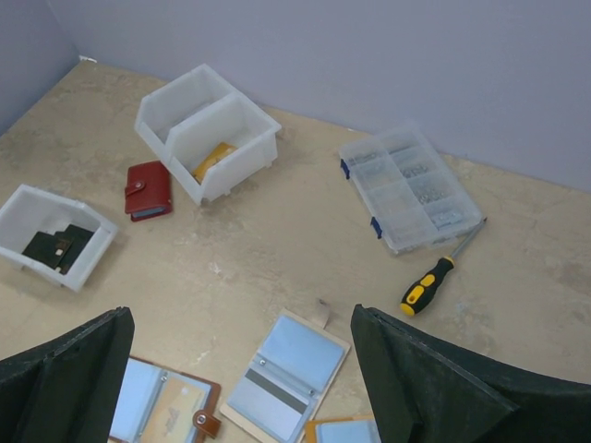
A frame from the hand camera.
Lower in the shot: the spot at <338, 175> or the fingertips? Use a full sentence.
In the shot, the fingertips appear lower than the spot at <338, 175>.
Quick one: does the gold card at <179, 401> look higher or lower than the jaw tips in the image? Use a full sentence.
The gold card at <179, 401> is lower in the image.
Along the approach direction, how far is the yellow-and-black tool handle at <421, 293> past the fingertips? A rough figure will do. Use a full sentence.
To be level with the yellow-and-black tool handle at <421, 293>, the gripper must still advance 213 mm.
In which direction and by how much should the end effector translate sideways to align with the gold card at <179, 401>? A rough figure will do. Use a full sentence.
Relative to the jaws, the side-to-side position of the gold card at <179, 401> is 87 mm to the left.
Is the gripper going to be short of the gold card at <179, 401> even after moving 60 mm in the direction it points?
yes
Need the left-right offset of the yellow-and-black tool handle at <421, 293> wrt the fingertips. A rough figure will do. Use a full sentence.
Relative to the jaws, the side-to-side position of the yellow-and-black tool handle at <421, 293> is 228 mm to the right.
